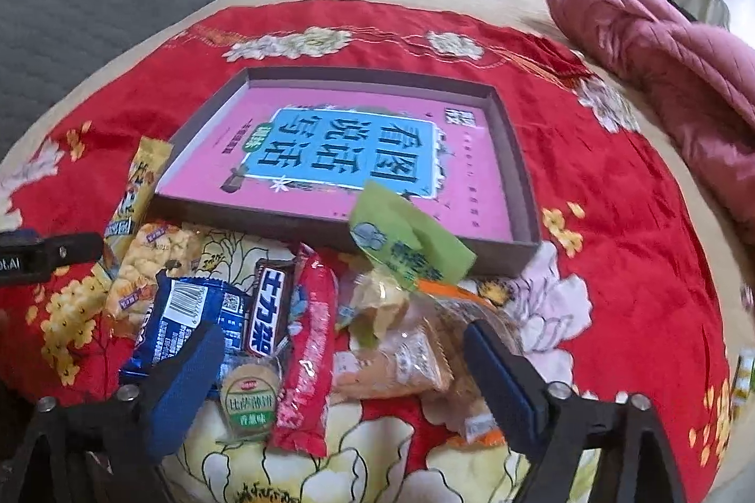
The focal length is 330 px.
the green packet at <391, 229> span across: 3.8 centimeters
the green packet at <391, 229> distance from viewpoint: 18.4 centimeters
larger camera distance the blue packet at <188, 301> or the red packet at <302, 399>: The blue packet
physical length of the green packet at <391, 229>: 7.5 centimeters
